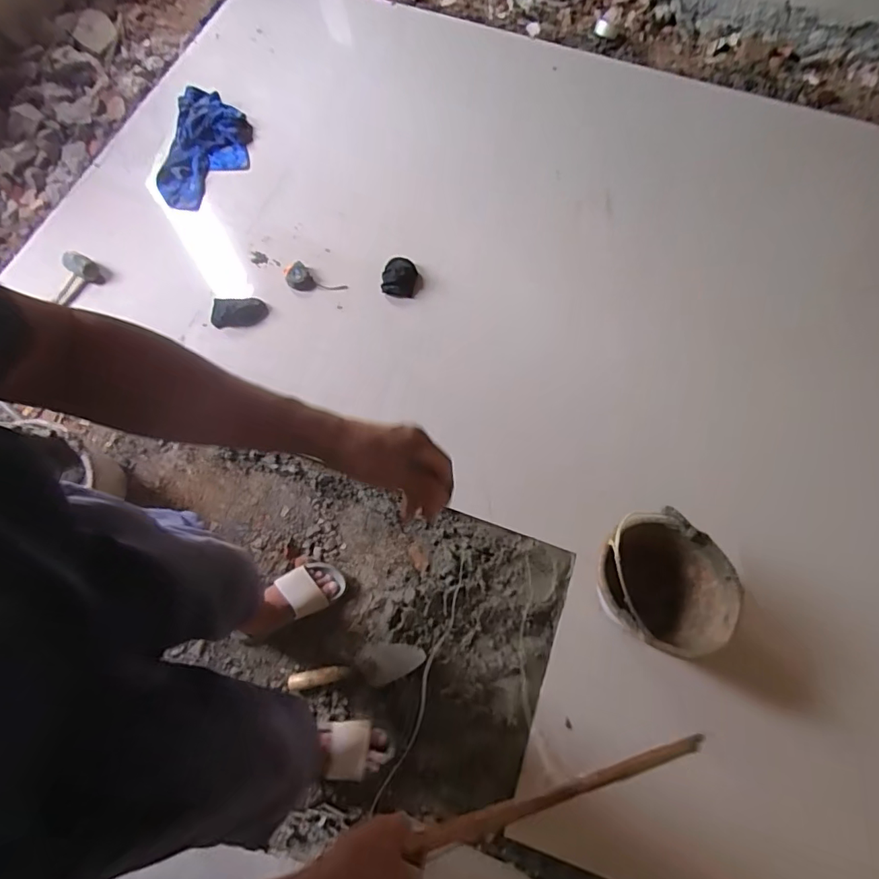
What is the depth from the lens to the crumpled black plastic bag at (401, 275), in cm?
147.3
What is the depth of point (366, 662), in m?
1.109
